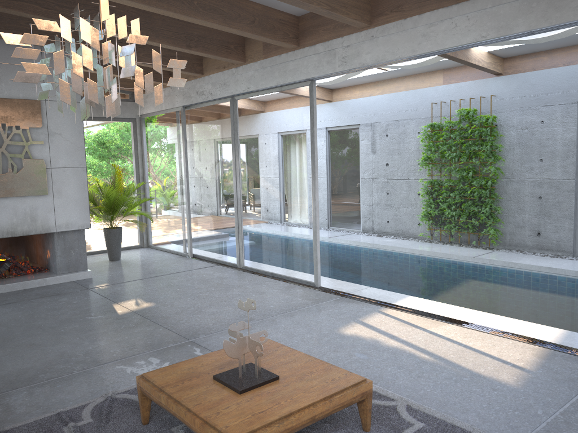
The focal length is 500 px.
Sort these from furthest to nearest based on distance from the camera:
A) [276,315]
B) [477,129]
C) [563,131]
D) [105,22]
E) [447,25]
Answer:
[477,129]
[563,131]
[276,315]
[447,25]
[105,22]

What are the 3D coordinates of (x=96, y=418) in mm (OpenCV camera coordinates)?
(-1307, 1369, 3395)

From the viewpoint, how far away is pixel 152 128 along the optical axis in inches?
389

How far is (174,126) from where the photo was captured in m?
9.20

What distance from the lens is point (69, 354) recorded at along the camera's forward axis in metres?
4.58

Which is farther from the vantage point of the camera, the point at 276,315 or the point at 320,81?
the point at 320,81

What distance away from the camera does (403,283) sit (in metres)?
7.04

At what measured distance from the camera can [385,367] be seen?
409 cm

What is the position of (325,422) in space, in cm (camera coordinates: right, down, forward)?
(24, 133, 324)

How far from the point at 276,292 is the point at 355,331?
1.78 meters

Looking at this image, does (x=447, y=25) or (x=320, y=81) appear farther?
(x=320, y=81)

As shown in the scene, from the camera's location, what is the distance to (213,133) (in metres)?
8.36

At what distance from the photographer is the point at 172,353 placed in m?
4.53

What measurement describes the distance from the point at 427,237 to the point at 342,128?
3316 millimetres

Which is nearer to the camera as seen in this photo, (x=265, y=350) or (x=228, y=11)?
(x=265, y=350)

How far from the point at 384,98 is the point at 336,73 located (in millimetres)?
5016

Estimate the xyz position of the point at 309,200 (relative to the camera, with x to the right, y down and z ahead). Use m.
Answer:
(0.27, -0.22, 6.71)

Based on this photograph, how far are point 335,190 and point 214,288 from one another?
596 cm

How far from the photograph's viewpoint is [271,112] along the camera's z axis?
23.4 ft

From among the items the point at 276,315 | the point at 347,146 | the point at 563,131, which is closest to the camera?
the point at 276,315

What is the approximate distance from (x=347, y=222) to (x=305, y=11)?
6.55m

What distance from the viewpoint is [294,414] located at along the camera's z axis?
2705 mm

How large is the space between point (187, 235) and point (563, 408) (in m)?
6.99
